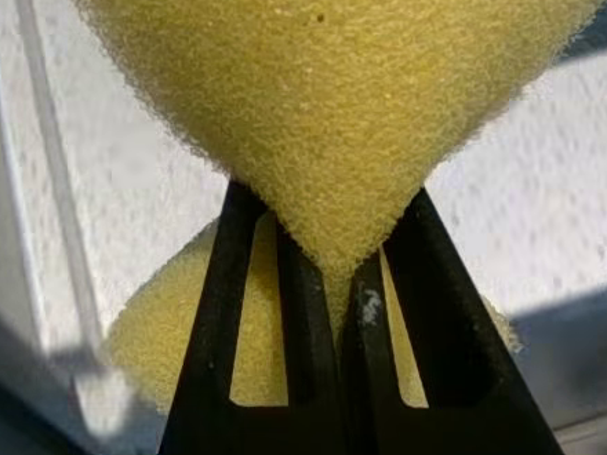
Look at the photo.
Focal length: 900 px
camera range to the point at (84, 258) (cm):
34
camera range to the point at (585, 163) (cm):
38
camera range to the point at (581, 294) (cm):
36
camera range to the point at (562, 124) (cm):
39
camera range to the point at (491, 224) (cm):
37
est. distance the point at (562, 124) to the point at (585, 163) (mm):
20
